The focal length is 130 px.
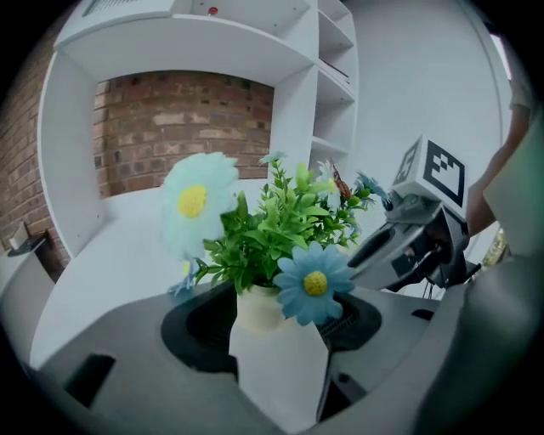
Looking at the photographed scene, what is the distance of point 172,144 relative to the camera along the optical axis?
389mm

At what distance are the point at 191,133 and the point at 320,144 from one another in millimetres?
505

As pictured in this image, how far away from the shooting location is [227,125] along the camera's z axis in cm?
47.3

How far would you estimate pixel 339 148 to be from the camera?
443 millimetres

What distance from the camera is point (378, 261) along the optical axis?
0.302 ft

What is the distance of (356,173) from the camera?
0.504m

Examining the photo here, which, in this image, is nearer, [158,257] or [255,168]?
[158,257]

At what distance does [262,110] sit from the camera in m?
0.518

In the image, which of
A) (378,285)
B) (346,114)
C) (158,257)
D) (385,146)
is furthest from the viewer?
(346,114)

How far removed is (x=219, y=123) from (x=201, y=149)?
0.136 metres

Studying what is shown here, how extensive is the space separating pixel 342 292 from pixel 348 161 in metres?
0.616

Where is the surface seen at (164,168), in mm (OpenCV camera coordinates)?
(-438, -192, 409)

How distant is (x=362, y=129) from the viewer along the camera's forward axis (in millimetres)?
434

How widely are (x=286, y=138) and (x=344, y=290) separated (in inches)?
19.62

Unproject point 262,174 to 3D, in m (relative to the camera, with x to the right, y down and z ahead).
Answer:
(-0.058, -0.222, 0.663)

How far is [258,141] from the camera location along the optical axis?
1.896 ft

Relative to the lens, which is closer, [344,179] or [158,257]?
[158,257]
